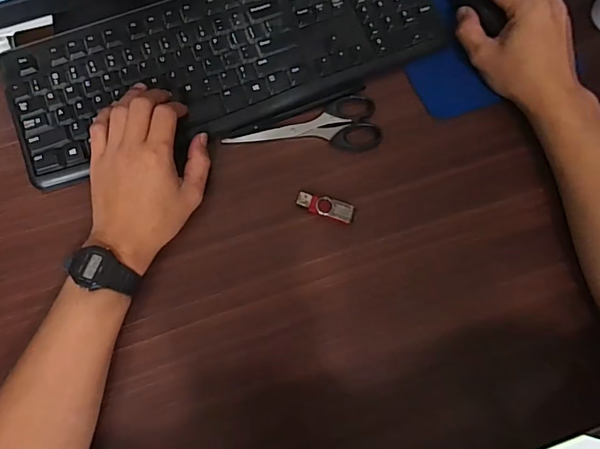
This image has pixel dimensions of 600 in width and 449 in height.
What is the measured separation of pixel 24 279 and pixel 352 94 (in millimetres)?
365

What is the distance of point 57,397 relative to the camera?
31.1 cm

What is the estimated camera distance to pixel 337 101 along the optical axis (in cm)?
45.3

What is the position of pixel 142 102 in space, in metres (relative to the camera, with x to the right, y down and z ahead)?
(-0.137, -0.107, 0.362)

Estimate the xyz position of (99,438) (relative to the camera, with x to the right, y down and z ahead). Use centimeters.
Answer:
(-16.6, 17.5, 36.0)

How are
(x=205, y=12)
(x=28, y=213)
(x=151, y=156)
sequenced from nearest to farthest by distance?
(x=151, y=156), (x=28, y=213), (x=205, y=12)

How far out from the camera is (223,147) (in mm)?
432

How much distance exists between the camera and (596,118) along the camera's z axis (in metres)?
0.43

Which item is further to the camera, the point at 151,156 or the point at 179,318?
the point at 179,318

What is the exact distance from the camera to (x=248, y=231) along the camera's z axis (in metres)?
0.42

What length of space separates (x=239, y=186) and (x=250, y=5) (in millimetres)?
193

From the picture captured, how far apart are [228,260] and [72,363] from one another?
154mm

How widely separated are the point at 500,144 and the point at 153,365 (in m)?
0.39

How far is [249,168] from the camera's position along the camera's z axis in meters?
0.43

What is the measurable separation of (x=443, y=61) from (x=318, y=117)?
0.15 metres

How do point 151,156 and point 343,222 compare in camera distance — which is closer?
point 151,156

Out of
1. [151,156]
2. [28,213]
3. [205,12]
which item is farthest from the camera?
[205,12]

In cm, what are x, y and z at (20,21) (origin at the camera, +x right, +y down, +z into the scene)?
(-26.8, -19.5, 37.9)

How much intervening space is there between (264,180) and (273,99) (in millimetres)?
83

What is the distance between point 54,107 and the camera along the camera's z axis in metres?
0.40

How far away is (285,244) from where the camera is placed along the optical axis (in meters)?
0.42

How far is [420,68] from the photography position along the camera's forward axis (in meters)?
0.47
